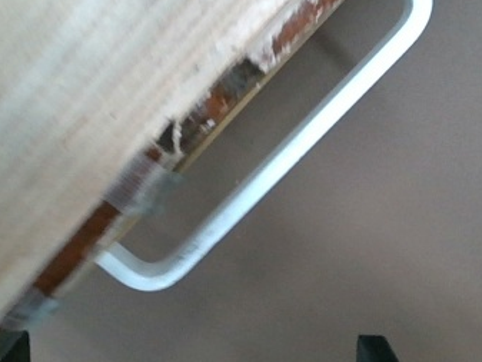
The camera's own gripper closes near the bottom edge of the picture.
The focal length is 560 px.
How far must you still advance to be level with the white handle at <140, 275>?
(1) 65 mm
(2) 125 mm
1
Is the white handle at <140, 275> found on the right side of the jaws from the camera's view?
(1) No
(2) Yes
1
